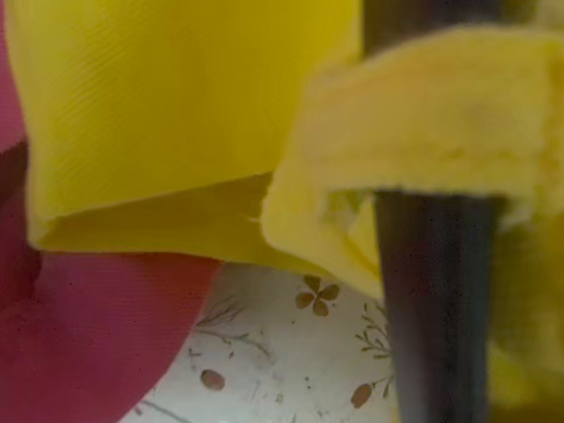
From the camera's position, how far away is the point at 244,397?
20.2 centimetres

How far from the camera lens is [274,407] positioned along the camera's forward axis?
20.1cm

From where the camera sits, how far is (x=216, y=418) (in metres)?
0.20

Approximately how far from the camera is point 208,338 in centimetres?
20.5

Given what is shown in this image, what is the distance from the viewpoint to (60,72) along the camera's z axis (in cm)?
14.1

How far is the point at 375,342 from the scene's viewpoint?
0.20 metres

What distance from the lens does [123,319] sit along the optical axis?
0.18m

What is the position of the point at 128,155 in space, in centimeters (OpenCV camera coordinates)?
(-3.1, -1.2, 14.3)

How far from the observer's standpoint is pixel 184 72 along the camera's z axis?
0.14m

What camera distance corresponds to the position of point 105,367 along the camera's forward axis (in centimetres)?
17.4

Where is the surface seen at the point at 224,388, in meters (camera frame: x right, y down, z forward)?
(-0.016, 0.054, 0.203)

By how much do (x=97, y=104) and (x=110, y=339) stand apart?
6.4 centimetres

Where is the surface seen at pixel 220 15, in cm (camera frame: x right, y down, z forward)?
(-1.2, -4.2, 14.1)
